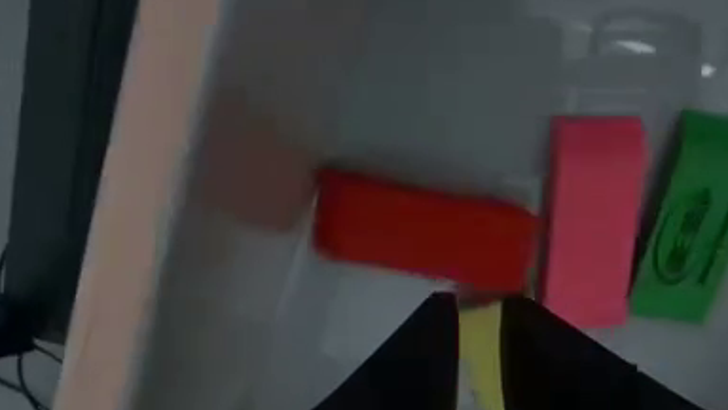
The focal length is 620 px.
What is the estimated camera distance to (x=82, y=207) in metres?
0.146

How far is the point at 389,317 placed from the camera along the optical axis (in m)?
0.146

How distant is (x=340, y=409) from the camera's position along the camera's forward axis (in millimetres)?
65

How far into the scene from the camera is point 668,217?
4.93 inches

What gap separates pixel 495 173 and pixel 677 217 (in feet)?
0.132

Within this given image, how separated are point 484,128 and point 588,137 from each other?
0.070ft

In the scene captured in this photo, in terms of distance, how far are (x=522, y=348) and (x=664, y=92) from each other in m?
0.068

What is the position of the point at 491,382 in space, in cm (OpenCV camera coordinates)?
(3.1, 4.3, 14.5)

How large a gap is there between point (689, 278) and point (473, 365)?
54 millimetres

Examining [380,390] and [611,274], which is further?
[611,274]

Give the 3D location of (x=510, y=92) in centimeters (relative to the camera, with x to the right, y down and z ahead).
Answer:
(3.0, -2.3, 12.4)

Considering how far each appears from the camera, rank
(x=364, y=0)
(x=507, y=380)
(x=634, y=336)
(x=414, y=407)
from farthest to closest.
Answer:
(x=634, y=336), (x=364, y=0), (x=507, y=380), (x=414, y=407)

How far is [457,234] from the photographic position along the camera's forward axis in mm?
134

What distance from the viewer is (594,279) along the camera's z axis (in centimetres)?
13.1

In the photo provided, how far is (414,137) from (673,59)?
5.5cm

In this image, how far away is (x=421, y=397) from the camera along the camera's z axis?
0.067 meters

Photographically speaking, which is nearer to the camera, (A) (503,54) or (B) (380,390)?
(B) (380,390)

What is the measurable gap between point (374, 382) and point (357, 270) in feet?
0.234

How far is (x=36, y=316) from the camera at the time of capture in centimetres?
15.8

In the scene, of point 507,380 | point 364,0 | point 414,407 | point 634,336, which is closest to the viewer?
point 414,407

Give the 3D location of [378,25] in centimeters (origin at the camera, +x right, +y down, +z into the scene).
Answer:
(0.3, -3.5, 12.1)

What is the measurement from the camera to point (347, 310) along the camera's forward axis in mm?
146

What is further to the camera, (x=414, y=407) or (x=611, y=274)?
(x=611, y=274)
